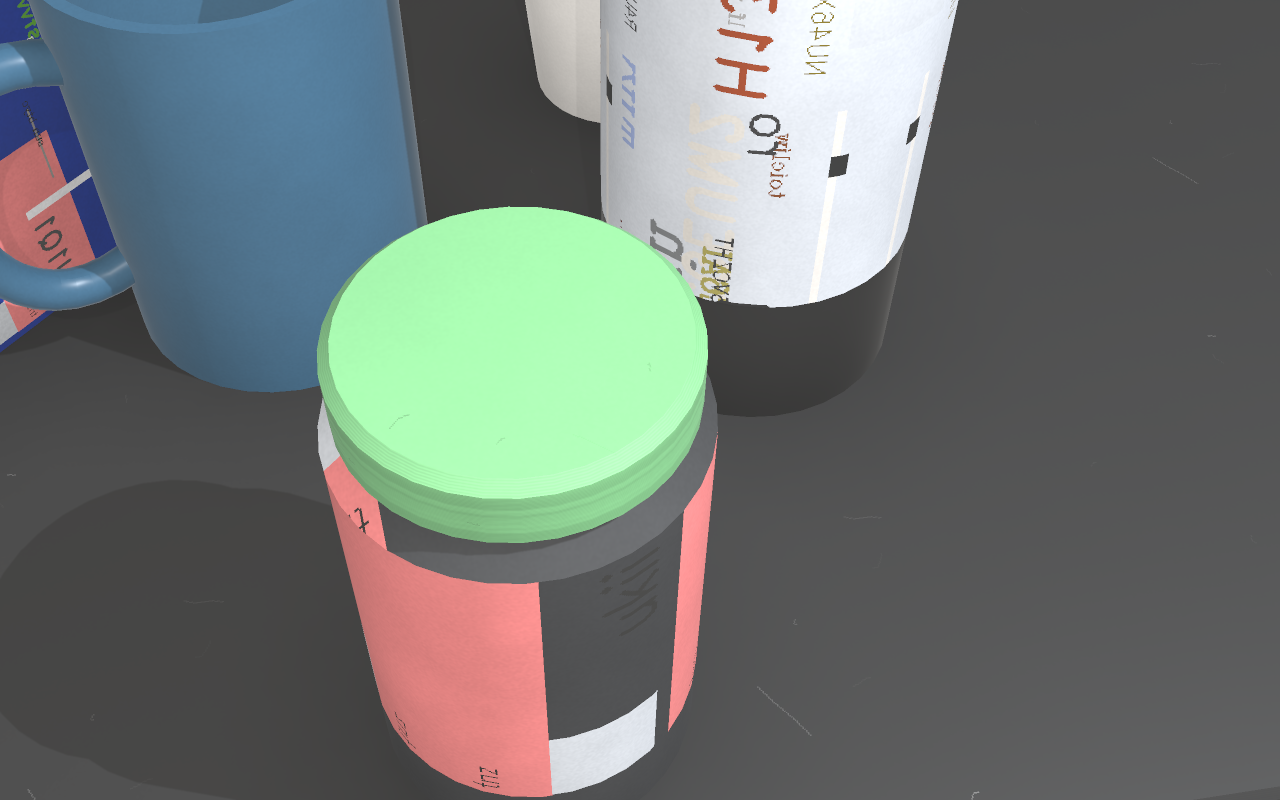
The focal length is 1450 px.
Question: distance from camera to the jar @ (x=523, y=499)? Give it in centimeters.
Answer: about 20.3 cm

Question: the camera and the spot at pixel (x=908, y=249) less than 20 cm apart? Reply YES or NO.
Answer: NO

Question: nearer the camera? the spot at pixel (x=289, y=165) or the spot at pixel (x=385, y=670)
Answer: the spot at pixel (x=385, y=670)

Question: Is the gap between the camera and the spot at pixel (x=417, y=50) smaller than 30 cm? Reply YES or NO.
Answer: NO

